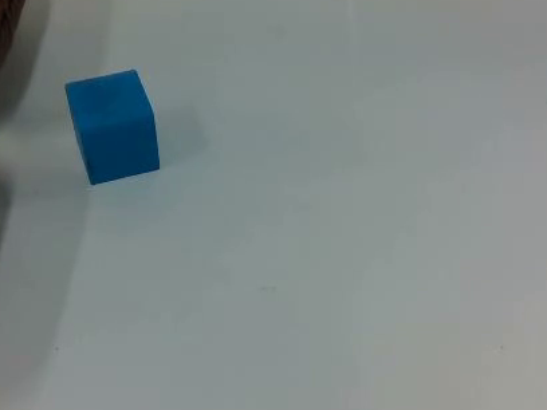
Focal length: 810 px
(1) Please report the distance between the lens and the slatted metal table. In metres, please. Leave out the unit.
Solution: not found
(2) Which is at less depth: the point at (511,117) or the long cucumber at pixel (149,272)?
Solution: not in frame
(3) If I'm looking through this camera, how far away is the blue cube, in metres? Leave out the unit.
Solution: 0.513
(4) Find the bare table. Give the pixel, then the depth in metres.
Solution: (397,249), 0.508m
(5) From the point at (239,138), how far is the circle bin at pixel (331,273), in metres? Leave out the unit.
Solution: not visible
